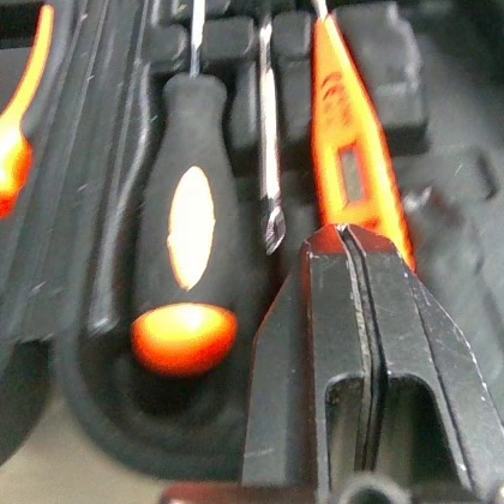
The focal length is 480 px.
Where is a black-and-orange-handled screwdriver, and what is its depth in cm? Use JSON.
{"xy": [358, 192], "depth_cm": 10.8}
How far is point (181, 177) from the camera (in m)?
0.113
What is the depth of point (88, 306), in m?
0.099
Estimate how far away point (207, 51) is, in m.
0.139
